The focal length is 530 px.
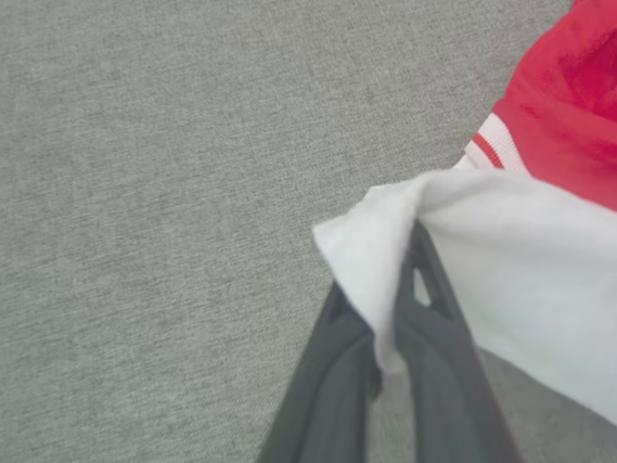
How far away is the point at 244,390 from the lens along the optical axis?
0.189 metres

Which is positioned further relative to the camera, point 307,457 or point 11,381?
point 11,381

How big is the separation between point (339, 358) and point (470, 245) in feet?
0.153

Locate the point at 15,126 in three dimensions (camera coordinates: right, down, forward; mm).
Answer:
(-121, -45, 244)

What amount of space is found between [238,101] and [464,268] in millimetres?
147

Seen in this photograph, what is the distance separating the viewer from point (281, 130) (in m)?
0.219

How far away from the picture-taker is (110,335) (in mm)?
202

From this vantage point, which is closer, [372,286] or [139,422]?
[372,286]

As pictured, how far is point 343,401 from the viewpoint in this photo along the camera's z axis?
0.226ft

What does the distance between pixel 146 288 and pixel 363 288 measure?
0.139m

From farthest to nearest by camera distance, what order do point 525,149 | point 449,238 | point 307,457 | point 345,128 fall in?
point 345,128
point 525,149
point 449,238
point 307,457

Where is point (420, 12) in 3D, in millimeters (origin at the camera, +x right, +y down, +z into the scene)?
(50, -101, 232)

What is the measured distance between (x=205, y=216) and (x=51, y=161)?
0.071m

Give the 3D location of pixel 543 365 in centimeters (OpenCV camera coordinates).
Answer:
(5.6, 3.3, 12.1)

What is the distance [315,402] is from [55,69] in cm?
23.4

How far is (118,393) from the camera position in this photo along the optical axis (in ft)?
0.641

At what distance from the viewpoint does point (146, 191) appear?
0.220 metres

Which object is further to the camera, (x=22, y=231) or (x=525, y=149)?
(x=22, y=231)

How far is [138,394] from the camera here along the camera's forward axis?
0.194 meters

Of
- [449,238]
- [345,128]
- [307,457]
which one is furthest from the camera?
[345,128]

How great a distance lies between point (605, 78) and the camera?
190mm

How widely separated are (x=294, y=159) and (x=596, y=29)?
0.430 feet

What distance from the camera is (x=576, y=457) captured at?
0.551 ft
